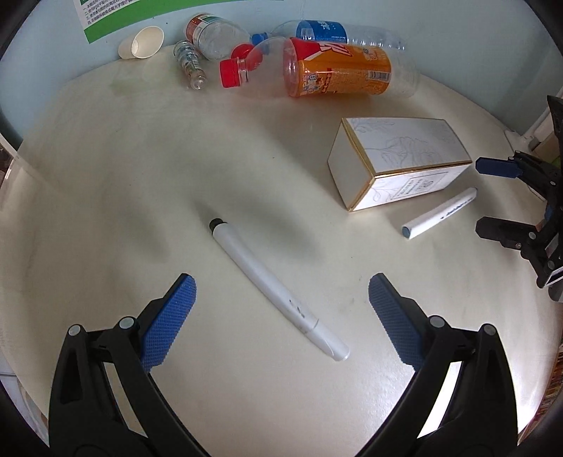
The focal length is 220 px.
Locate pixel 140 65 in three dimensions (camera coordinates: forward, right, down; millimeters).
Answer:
(242, -250, -274)

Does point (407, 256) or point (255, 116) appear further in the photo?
point (255, 116)

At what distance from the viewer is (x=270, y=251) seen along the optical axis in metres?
0.14

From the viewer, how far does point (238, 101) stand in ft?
0.62

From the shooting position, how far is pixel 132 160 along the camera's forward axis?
0.16m

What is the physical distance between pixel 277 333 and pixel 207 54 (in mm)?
310

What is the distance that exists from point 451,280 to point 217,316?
0.579ft

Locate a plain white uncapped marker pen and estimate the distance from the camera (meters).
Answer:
(273, 287), 0.127 meters

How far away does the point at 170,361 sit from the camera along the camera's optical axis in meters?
0.10

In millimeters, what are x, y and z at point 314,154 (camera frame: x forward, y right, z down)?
(167, 25, -54)

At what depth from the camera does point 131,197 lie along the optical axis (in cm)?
14.7

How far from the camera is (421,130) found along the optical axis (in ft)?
0.41

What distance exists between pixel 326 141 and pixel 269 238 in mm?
97

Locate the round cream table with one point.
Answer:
(123, 169)

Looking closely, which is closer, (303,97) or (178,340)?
(178,340)

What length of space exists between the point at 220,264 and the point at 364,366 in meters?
0.12

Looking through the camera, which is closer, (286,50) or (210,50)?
(286,50)

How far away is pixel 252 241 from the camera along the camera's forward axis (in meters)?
0.14

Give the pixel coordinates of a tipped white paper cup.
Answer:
[143, 43]

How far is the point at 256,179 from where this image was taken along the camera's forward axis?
0.510 ft
